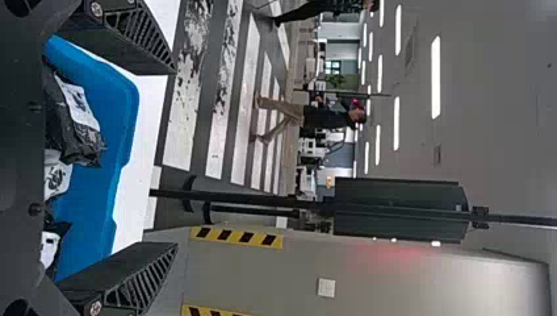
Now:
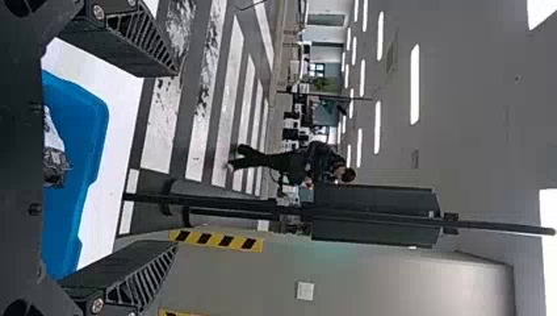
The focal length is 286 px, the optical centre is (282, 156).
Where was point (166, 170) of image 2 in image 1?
[187, 167]
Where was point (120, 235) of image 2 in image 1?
[145, 229]
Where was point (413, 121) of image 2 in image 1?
[434, 116]
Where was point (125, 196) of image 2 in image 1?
[149, 192]
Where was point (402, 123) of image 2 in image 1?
[423, 117]
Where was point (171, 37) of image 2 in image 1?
[190, 36]
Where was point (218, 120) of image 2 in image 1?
[236, 118]
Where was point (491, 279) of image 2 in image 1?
[526, 278]
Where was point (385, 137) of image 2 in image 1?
[405, 133]
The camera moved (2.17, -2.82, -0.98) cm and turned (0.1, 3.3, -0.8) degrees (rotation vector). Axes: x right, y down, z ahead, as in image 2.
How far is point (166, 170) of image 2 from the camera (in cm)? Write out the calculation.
In image 1: (187, 167)
Lens distortion: small
With the camera's turn undone = (187, 167) rotated by (-0.1, -3.3, 0.8) degrees = (168, 166)
Disparity in y = 166 - 170 = -4 px, too small to triangulate
Estimated depth: about 227.7 cm
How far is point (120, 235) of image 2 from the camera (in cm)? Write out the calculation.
In image 1: (145, 229)
Lens distortion: small
With the camera's turn undone = (145, 229) rotated by (-0.1, -3.3, 0.8) degrees = (123, 230)
Disparity in y = 230 - 235 = -5 px, too small to triangulate
Estimated depth: about 176.4 cm
